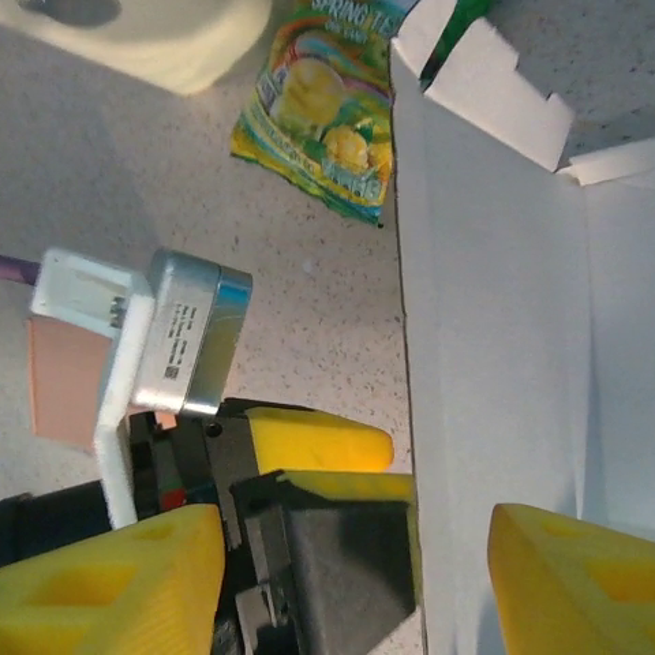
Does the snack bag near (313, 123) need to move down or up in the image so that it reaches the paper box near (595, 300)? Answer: Down.
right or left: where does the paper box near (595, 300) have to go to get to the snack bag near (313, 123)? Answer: Left.
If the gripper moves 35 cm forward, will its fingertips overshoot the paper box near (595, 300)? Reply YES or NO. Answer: YES.
